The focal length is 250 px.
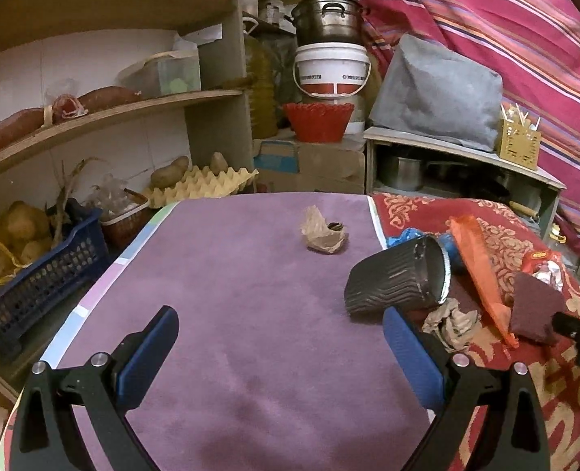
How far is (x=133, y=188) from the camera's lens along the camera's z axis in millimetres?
642

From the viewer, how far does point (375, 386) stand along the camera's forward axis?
151mm

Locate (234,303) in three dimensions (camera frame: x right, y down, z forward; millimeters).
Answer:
(-53, 66, 233)

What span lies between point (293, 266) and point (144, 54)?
77.7 cm

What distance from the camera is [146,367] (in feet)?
0.230

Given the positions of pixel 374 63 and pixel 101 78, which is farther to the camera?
pixel 374 63

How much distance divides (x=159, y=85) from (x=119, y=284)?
0.480 meters

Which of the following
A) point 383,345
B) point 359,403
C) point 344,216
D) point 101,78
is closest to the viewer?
point 359,403

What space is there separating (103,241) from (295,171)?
557 mm

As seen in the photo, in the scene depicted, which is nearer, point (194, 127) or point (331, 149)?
point (331, 149)

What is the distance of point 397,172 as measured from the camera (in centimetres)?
81.3

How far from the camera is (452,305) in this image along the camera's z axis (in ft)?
0.516

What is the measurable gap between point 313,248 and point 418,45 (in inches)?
33.73

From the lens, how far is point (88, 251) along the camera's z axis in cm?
34.4

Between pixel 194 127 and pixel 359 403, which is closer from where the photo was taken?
pixel 359 403

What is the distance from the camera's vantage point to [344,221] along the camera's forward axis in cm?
35.5

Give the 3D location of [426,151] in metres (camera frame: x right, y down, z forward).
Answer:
(0.502, -0.308, 0.783)

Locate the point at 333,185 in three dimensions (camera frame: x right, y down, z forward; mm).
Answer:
(126, -144, 701)

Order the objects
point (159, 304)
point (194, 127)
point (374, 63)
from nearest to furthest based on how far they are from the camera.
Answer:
point (159, 304)
point (194, 127)
point (374, 63)

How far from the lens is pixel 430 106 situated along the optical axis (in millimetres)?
665

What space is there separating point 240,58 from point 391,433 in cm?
84.3

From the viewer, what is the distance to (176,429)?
0.398 ft

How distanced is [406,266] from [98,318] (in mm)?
304
